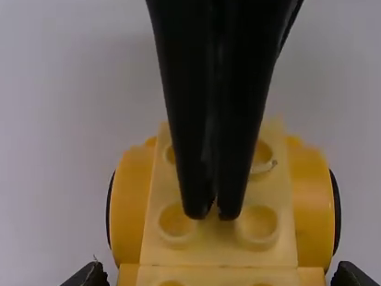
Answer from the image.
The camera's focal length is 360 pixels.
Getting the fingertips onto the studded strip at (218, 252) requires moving 0 cm right, 3 cm up and 2 cm back.
